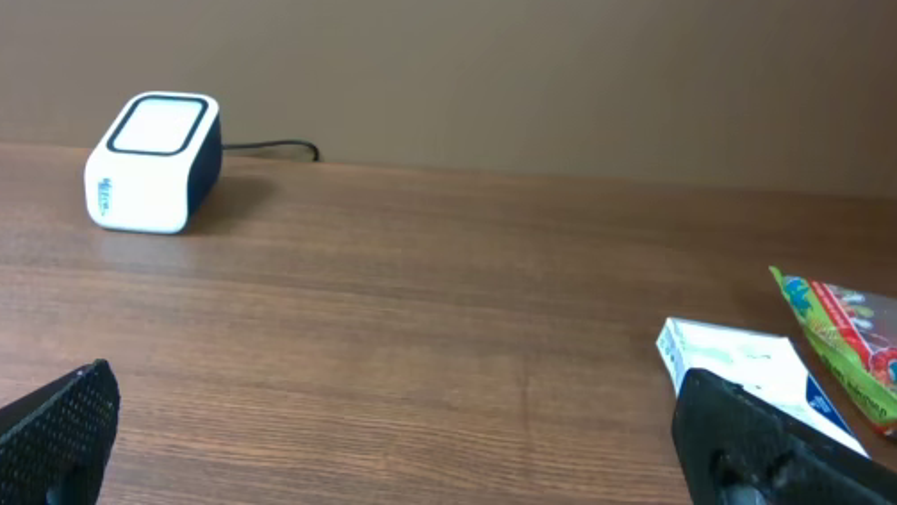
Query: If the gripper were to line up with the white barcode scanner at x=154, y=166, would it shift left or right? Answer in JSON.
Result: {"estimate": "left"}
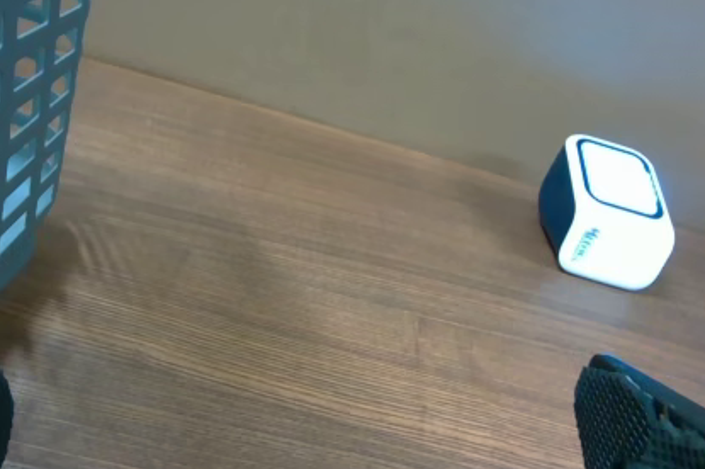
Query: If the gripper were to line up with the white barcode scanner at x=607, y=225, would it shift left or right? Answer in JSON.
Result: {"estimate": "right"}
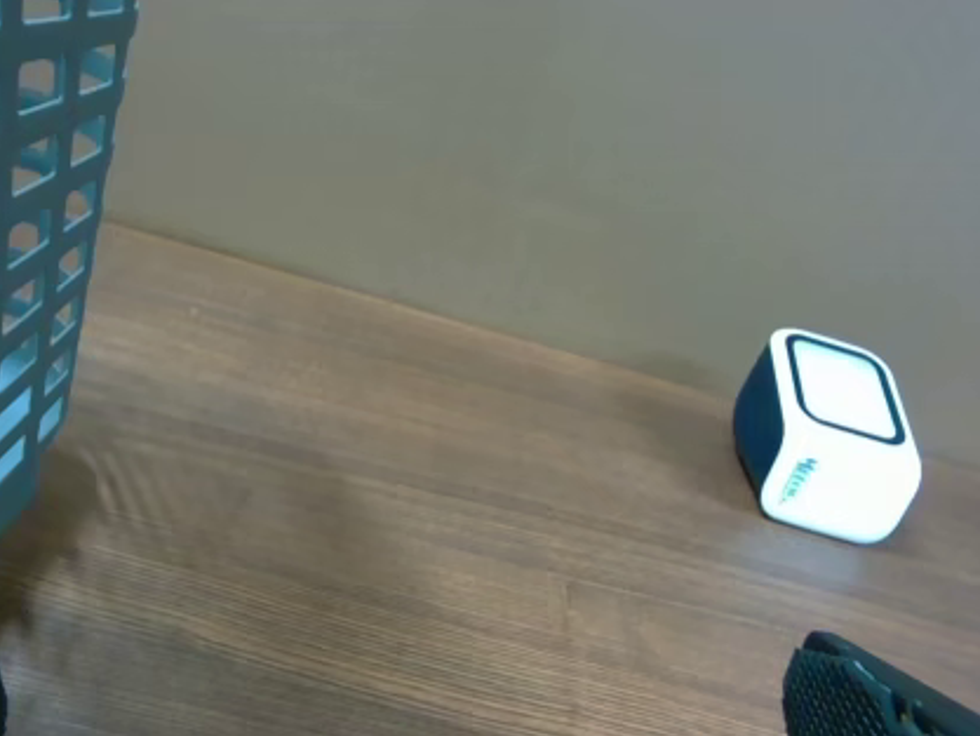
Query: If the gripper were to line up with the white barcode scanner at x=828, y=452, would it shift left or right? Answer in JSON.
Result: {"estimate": "right"}
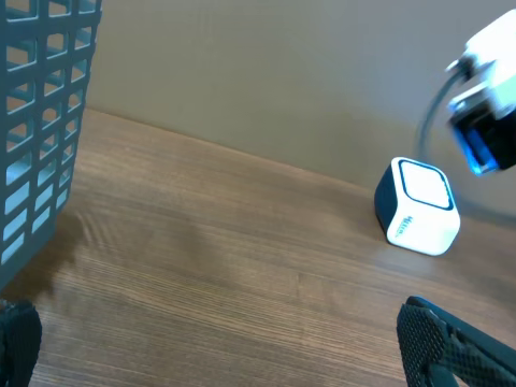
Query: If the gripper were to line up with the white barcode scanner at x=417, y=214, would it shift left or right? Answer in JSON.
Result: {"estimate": "right"}
